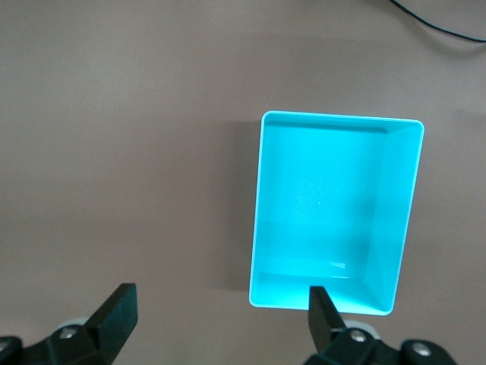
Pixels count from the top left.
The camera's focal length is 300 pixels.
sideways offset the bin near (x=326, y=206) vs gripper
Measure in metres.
0.171 m right.
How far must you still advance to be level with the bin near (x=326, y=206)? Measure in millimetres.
Approximately 393 mm.
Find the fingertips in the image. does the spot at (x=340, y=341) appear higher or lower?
Lower.
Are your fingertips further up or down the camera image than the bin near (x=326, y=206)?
Down.
